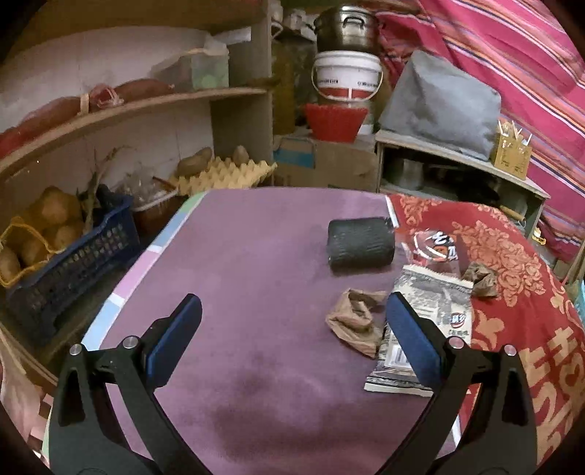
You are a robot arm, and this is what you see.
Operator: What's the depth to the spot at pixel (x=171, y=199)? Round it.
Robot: 0.45m
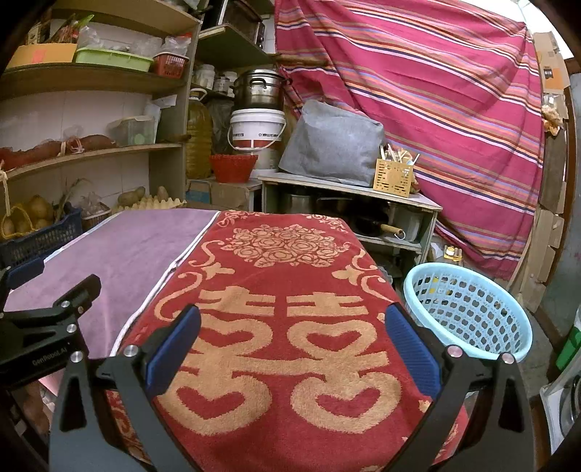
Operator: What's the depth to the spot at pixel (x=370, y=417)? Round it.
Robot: 0.13m
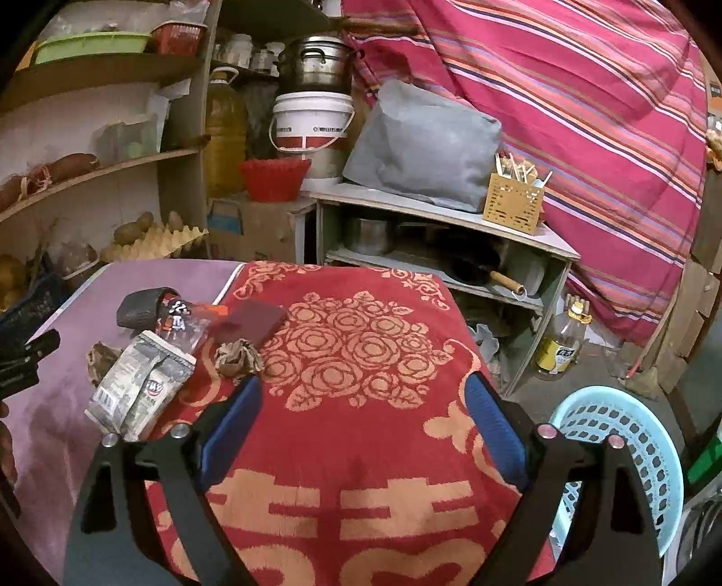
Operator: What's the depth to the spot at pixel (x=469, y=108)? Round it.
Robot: 0.61m
